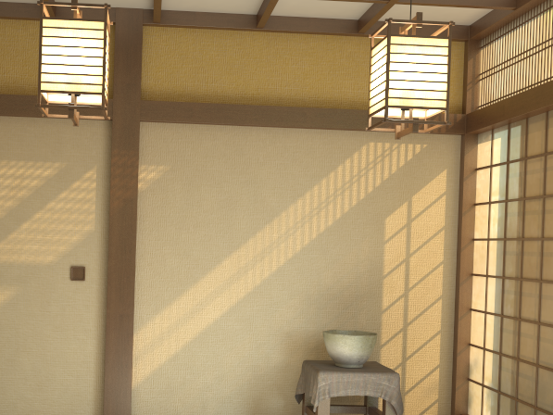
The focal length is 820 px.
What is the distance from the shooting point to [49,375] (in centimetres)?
558

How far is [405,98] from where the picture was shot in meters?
2.87

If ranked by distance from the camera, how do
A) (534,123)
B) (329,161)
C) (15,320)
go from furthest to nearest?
(329,161), (15,320), (534,123)

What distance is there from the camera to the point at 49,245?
5623 mm

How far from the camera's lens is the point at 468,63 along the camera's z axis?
19.9ft

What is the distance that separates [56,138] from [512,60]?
122 inches

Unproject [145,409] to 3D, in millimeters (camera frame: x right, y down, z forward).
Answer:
(-919, 1428, 5673)

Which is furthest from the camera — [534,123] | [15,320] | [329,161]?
[329,161]

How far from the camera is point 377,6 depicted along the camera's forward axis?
5470 mm

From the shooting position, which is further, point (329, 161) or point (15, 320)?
point (329, 161)

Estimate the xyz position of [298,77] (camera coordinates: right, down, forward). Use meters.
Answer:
(0.15, -0.92, 5.95)

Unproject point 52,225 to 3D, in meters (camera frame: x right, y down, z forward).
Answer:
(-1.56, 0.12, 5.63)

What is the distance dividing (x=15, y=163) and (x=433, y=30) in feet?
10.1

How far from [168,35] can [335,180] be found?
156 centimetres

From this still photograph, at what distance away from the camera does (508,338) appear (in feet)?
17.7

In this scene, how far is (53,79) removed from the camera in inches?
106

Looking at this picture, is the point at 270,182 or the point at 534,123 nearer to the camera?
the point at 534,123

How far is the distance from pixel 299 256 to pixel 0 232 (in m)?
2.11

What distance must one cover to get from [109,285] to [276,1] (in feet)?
7.17

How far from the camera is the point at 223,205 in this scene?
5824 mm

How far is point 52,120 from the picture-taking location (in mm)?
5663

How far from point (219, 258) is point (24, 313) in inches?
56.1

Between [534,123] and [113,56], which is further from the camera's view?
[113,56]
